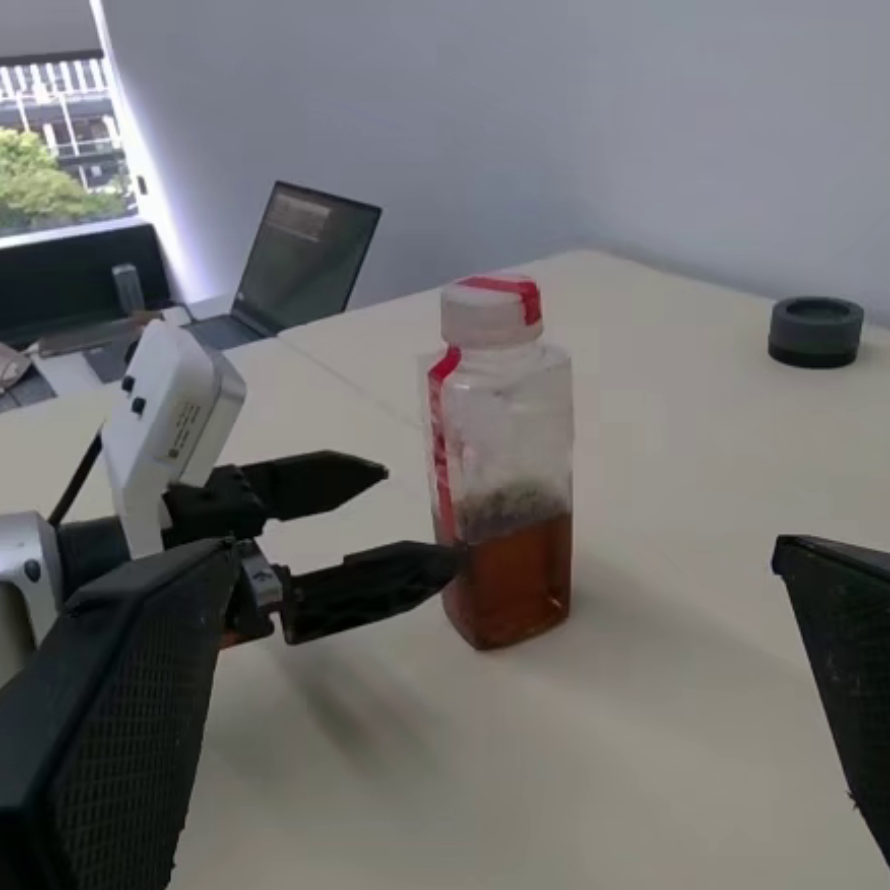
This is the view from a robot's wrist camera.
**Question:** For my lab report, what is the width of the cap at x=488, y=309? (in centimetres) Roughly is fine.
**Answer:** 4 centimetres

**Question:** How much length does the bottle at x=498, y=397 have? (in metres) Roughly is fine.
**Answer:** 0.16 metres

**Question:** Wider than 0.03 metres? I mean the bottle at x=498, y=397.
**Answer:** yes

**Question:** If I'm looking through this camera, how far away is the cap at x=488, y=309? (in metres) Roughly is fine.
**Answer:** 0.29 metres

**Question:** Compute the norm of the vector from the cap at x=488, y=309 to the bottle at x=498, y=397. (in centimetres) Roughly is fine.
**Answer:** 3 centimetres

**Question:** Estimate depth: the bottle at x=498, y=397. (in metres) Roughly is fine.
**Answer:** 0.31 metres

